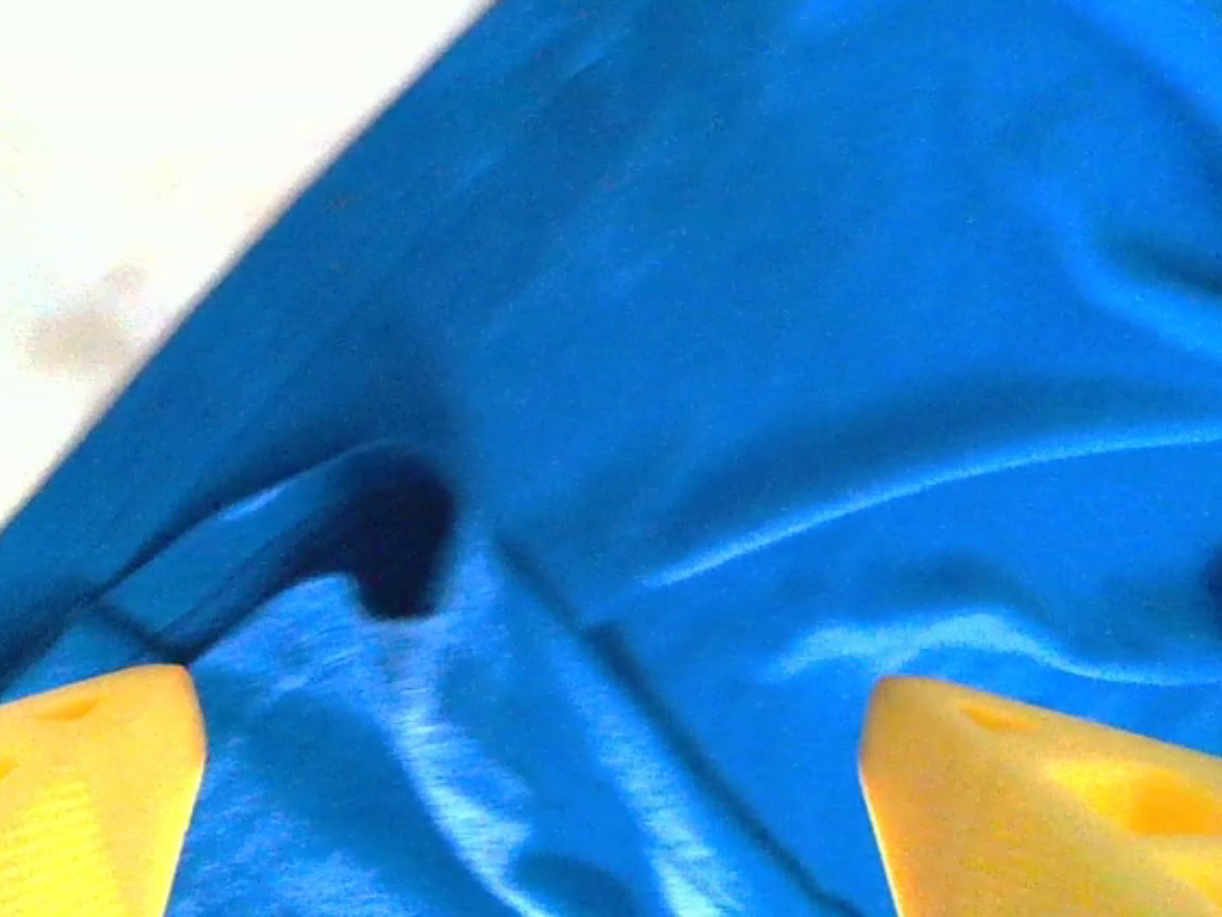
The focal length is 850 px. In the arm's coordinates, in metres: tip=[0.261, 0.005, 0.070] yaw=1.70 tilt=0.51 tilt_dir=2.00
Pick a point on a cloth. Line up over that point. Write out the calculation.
Cloth: at (526, 809)
Where the gripper would land: (367, 517)
Offset right in the picture ≈ 0.027 m
Offset up in the picture ≈ -0.067 m
Picture right, in the arm's axes = (cos(yaw), sin(yaw)) = (cos(1.70), sin(1.70)) = (-0.129, 0.992)
Picture up, in the arm's axes = (-sin(yaw), cos(yaw)) = (-0.992, -0.129)
Move = offset right × picture right + offset up × picture up = 0.027 × (-0.129, 0.992) + (-0.067) × (-0.992, -0.129) = (0.063, 0.035) m
Goal = tip + move = (0.261, 0.005) + (0.063, 0.035) = (0.324, 0.040) m
Length of the move = √(0.063² + 0.035²) = 0.072 m
Lined up to begin with (within 0.02 m)? 0.072 ≥ 0.02, so no
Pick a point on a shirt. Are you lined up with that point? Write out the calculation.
Shirt: at (820, 314)
Where the gripper would land: (367, 517)
Offset right in the picture ≈ 0.096 m
Offset up in the picture ≈ 0.026 m
Picture right, in the arm's axes = (cos(yaw), sin(yaw)) = (cos(1.70), sin(1.70)) = (-0.129, 0.992)
Picture up, in the arm's axes = (-sin(yaw), cos(yaw)) = (-0.992, -0.129)
Move = offset right × picture right + offset up × picture up = 0.096 × (-0.129, 0.992) + 0.026 × (-0.992, -0.129) = (-0.038, 0.092) m
Goal = tip + move = (0.261, 0.005) + (-0.038, 0.092) = (0.223, 0.097) m
Length of the move = √((-0.038)² + 0.092²) = 0.100 m
Lined up (within 0.02 m)? 0.100 ≥ 0.02, so no
